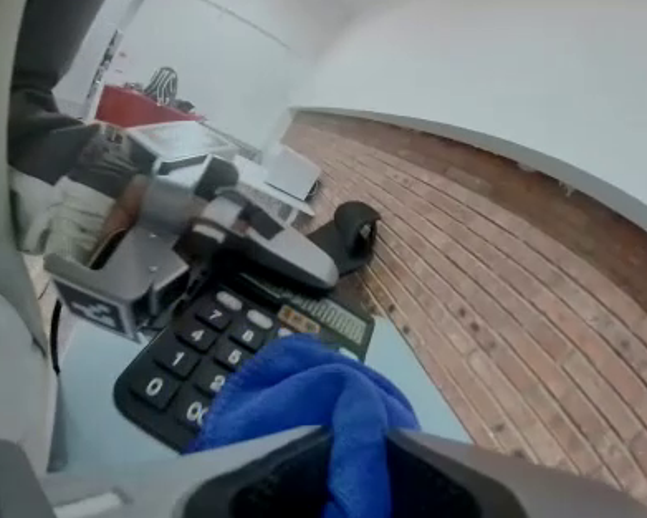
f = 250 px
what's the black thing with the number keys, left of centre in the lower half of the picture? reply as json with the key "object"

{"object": "calculator"}

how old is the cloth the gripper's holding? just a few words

can't tell from a photo

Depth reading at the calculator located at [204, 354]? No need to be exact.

127 mm

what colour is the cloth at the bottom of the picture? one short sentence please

the cloth is blue.

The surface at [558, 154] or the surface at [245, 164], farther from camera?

the surface at [245, 164]

